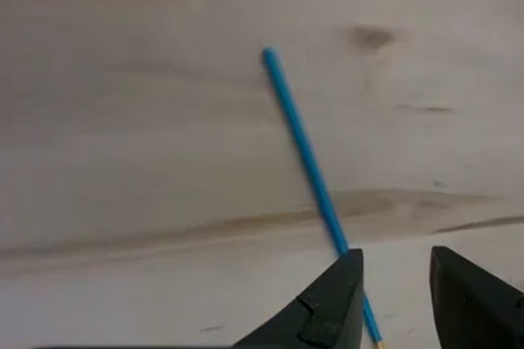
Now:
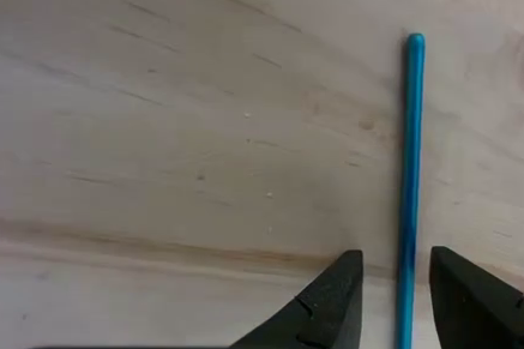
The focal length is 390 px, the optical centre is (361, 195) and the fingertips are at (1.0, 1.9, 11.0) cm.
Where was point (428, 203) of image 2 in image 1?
[321, 152]
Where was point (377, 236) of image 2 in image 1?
[298, 187]
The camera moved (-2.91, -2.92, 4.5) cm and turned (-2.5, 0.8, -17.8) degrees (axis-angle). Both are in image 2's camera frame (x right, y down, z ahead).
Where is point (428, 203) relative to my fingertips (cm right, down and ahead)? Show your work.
In image 1: (321, 152)
Lens distortion: small
Corrected for the turn = (321, 152) rotated by (2.5, -0.8, 17.8) degrees = (333, 124)
Parallax in x = 333 − 428 = -95 px
Pixels from centre = 333 − 361 = -28 px
Depth = (focal length × move right − pixels from centre × move ahead) ÷ parallax = (390 × (-2.91) − (-28) × 4.5) ÷ (-95) = (-1134.9 − (-126)) ÷ (-95) = -1008.9 ÷ (-95) = 10.6 cm
Right of the camera = (x − centre x) × depth ÷ focal length = (428 − 361) × 10.6 ÷ 390 = 1.8 cm
Down from the camera = (y − centre y) × depth ÷ focal length = (203 − 195) × 10.6 ÷ 390 = 0.2 cm
From the fingertips = (right, down, depth) − fingertips = (1.8, 0.2, 10.6) − (1.0, 1.9, 11.0) = (0.8, -1.7, -0.4) cm
Between the fingers? maybe
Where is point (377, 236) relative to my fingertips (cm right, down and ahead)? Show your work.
In image 1: (298, 187)
Lens distortion: small
Corrected for the turn = (298, 187) rotated by (2.5, -0.8, 17.8) degrees = (300, 150)
Parallax in y = 150 − 236 = -86 px
Pixels from centre = 150 − 195 = -45 px
Depth = (focal length × move down − pixels from centre × move ahead) ÷ parallax = (390 × (-2.92) − (-45) × 4.5) ÷ (-86) = (-1138.8 − (-202.5)) ÷ (-86) = -936.3 ÷ (-86) = 10.9 cm
Right of the camera = (x − centre x) × depth ÷ focal length = (377 − 361) × 10.9 ÷ 390 = 0.4 cm
Down from the camera = (y − centre y) × depth ÷ focal length = (236 − 195) × 10.9 ÷ 390 = 1.1 cm
From the fingertips = (right, down, depth) − fingertips = (0.4, 1.1, 10.9) − (1.0, 1.9, 11.0) = (-0.6, -0.8, -0.1) cm
Between the fingers? yes
